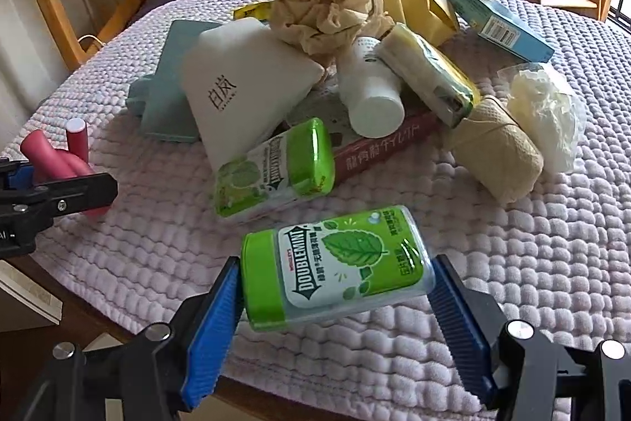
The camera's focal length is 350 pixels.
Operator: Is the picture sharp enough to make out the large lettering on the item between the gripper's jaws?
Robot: Yes, the large lettering on it is readable.
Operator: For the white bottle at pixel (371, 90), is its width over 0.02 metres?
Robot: yep
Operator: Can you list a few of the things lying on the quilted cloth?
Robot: Gum containers, white bottle, ball of twine, crumpled paper
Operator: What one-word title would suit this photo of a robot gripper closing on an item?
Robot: Grasp
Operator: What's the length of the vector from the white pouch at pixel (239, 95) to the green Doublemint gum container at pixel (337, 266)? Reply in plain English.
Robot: The distance separating the white pouch at pixel (239, 95) and the green Doublemint gum container at pixel (337, 266) is roughly 0.115 metres.
